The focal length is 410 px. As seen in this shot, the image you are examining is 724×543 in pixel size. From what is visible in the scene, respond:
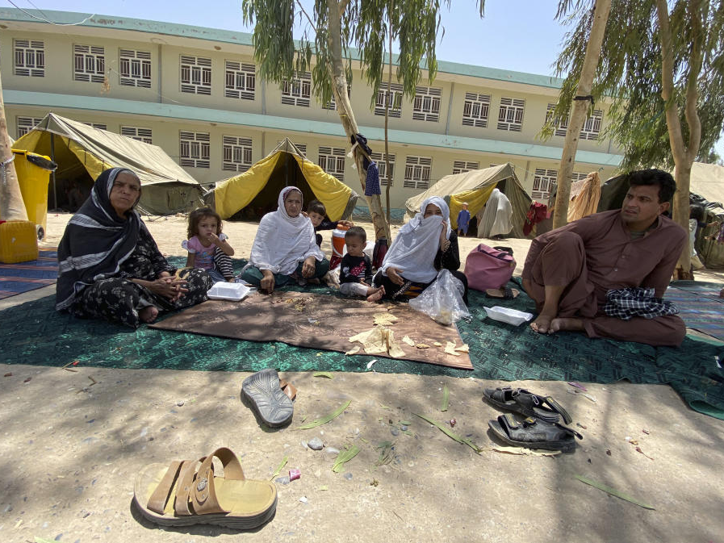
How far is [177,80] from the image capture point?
1466cm

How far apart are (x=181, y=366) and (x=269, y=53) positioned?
446 centimetres

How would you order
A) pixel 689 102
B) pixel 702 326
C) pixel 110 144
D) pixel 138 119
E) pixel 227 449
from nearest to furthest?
pixel 227 449 → pixel 702 326 → pixel 689 102 → pixel 110 144 → pixel 138 119

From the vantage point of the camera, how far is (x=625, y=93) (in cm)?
626

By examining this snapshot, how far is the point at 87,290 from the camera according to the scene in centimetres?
287

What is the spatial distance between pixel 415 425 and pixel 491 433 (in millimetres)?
355

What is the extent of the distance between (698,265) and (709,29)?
16.6 ft

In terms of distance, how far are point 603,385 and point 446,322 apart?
1.18m

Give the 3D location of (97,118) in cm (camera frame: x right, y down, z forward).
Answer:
(-936, -542, 1445)

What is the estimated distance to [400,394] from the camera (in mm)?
2180

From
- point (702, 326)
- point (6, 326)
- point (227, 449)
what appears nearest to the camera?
point (227, 449)

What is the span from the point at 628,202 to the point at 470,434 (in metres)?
2.28

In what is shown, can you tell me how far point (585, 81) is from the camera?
4299 mm

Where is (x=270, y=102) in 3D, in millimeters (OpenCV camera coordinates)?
(-3404, -6299, 15212)

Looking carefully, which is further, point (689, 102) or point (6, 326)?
point (689, 102)

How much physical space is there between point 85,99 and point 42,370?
15.2 metres

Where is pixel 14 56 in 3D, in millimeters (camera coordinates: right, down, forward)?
(-12005, -7427, 14172)

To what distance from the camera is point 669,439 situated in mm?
1966

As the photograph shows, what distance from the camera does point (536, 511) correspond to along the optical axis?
1.45m

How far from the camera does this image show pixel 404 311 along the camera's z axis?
3.58 meters

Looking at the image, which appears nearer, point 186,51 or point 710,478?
point 710,478

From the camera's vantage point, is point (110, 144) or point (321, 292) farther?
point (110, 144)

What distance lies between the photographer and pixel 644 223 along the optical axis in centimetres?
311
